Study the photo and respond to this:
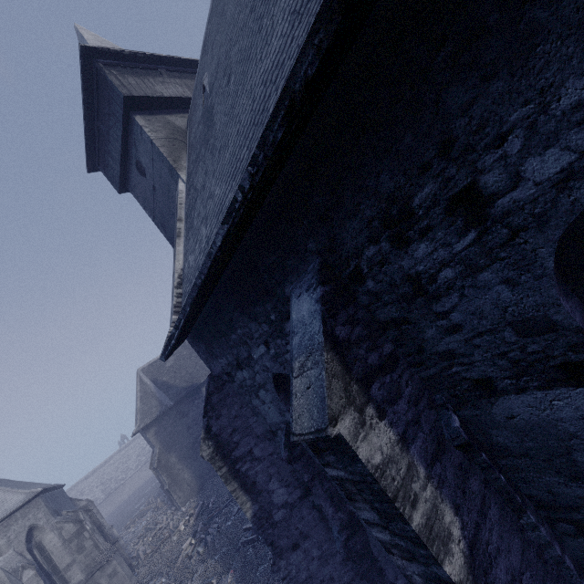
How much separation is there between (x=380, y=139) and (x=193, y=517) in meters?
23.1

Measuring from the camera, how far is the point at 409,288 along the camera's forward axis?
271 centimetres

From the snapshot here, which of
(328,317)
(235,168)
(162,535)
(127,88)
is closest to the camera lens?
(328,317)

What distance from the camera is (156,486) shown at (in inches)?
1731

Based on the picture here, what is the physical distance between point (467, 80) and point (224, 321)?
15.0 feet

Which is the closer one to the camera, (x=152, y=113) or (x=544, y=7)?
(x=544, y=7)

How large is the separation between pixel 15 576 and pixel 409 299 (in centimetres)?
2131

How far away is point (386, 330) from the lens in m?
3.09

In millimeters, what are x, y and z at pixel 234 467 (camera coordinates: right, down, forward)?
(-1240, 3819, 6348)

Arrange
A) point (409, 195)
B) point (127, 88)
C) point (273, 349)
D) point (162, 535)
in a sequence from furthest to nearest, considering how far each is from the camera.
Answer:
point (162, 535) → point (127, 88) → point (273, 349) → point (409, 195)

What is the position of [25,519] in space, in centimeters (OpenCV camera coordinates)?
(-1400, 1194, 1531)

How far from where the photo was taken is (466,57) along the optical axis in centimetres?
178

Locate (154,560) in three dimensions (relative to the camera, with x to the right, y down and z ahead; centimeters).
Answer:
(-813, 1592, 1730)

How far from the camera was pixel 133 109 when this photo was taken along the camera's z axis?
28.7ft

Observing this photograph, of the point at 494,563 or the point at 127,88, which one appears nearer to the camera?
the point at 494,563

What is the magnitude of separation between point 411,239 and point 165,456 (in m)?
28.5

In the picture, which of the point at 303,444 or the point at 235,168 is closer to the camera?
the point at 235,168

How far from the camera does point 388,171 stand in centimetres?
236

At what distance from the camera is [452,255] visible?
234 cm

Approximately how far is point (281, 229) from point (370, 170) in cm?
126

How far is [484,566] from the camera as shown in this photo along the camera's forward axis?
240 centimetres

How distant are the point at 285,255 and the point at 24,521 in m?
22.0

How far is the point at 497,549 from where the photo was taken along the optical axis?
253 cm
